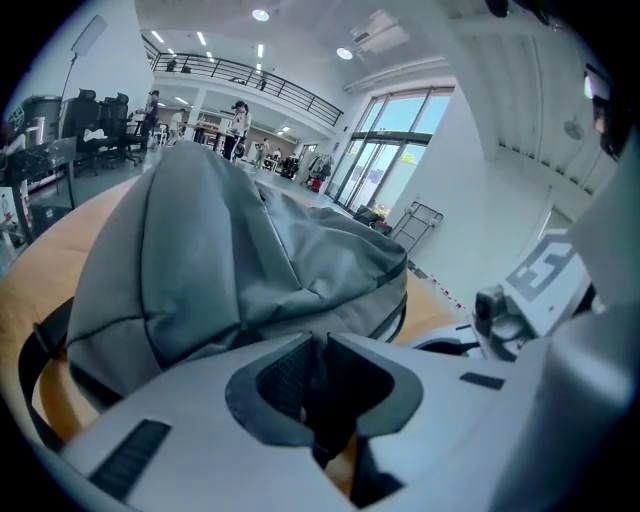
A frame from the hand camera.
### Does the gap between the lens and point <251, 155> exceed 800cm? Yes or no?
no

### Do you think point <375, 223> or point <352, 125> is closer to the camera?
point <375, 223>

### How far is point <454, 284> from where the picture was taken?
around 172cm

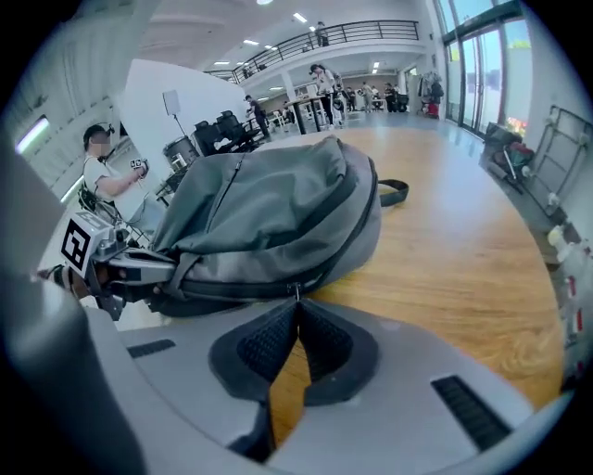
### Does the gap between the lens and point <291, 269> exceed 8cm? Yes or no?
yes

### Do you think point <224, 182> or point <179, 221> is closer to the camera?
point <179, 221>

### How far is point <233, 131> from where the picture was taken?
around 247cm

